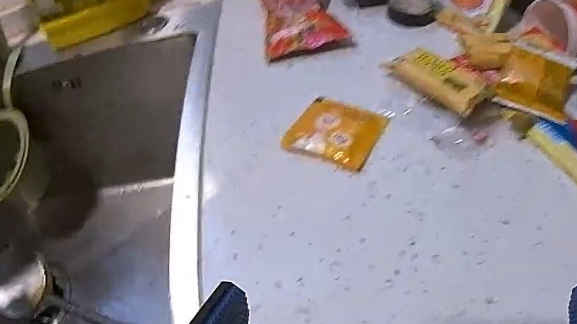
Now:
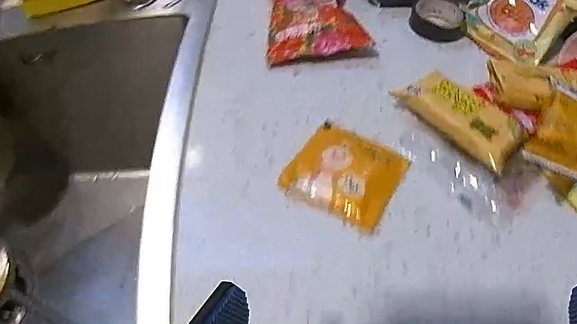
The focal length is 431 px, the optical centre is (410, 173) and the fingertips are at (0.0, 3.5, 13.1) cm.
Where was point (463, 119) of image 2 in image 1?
[438, 79]
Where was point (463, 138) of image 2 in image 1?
[437, 93]
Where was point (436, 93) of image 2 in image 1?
[416, 63]
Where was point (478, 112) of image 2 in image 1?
[450, 74]
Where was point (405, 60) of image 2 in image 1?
[381, 46]
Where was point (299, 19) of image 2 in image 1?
[289, 23]
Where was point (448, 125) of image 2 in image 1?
[425, 84]
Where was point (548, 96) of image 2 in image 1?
[507, 53]
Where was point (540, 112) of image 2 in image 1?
[502, 67]
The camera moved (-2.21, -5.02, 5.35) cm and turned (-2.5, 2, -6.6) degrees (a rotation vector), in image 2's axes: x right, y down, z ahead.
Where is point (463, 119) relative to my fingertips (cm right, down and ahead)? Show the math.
In image 1: (438, 79)
Lens distortion: small
Corrected for the turn = (438, 79) rotated by (2.5, -2, 6.6) degrees = (435, 62)
Disparity in y = 62 - 119 = -57 px
Pixels from centre = 62 - 173 = -111 px
Depth = (focal length * move down - pixels from centre * move ahead) / disparity = (431 * (-5.02) - (-111) * 5.35) / (-57) = (-2163.62 - (-593.85)) / (-57) = -1569.77 / (-57) = 27.5 cm
Right of the camera = (x - centre x) * depth / focal length = (463 - 410) * 27.5 / 431 = 3.4 cm
Down from the camera = (y - centre y) * depth / focal length = (119 - 173) * 27.5 / 431 = -3.4 cm
Offset = (right, down, depth) - fingertips = (3.4, -3.4, 27.5) - (0.0, 3.5, 13.1) = (3.4, -6.9, 14.4) cm
Between the fingers? no
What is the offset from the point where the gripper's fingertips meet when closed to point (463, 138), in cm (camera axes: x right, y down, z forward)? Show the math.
In image 1: (437, 93)
Lens distortion: small
Corrected for the turn = (437, 93) rotated by (2.5, -2, 6.6) degrees = (432, 76)
Disparity in y = 76 - 138 = -62 px
Pixels from centre = 76 - 173 = -97 px
Depth = (focal length * move down - pixels from centre * move ahead) / disparity = (431 * (-5.02) - (-97) * 5.35) / (-62) = (-2163.62 - (-518.95)) / (-62) = -1644.67 / (-62) = 26.5 cm
Right of the camera = (x - centre x) * depth / focal length = (463 - 410) * 26.5 / 431 = 3.3 cm
Down from the camera = (y - centre y) * depth / focal length = (138 - 173) * 26.5 / 431 = -2.2 cm
Offset = (right, down, depth) - fingertips = (3.3, -2.2, 26.5) - (0.0, 3.5, 13.1) = (3.3, -5.7, 13.4) cm
Between the fingers? no
